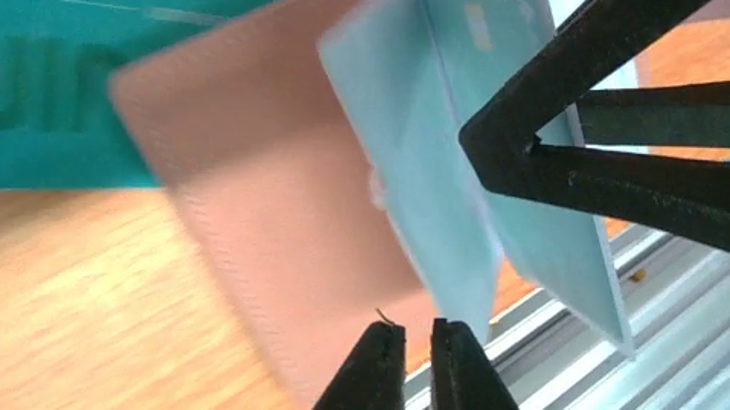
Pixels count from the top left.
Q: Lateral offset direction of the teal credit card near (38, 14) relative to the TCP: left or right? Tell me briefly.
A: I'm going with left.
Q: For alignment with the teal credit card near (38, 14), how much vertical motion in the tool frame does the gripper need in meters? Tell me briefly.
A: Just 0.043 m up.
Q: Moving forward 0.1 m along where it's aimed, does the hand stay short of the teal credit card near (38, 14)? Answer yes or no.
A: No.
